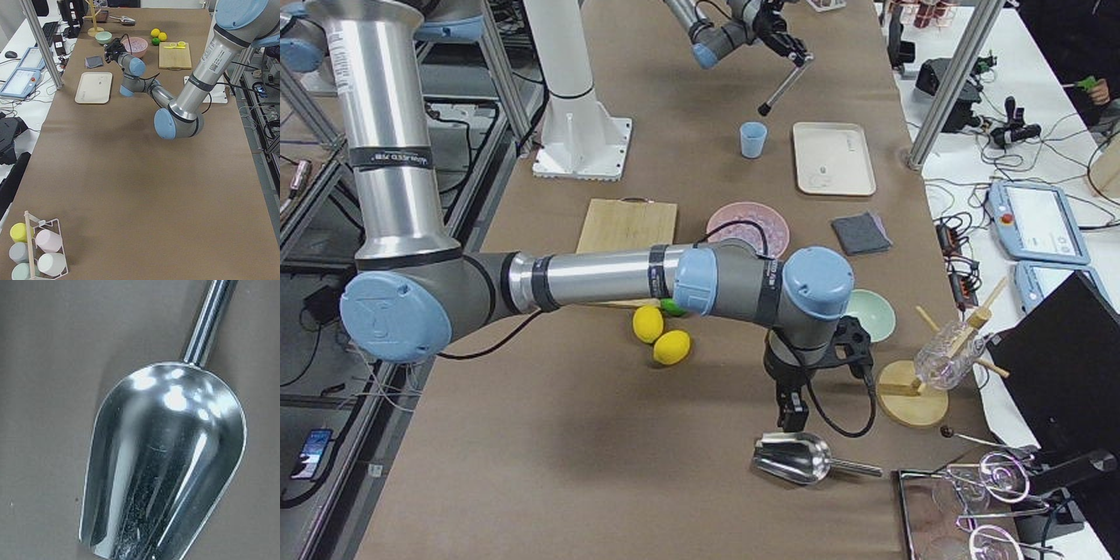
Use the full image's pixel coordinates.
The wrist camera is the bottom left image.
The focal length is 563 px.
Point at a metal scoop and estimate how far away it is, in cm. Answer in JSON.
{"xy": [167, 467], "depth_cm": 37.4}
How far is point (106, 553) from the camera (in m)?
0.392
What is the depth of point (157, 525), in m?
0.381
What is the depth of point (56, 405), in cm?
39.5
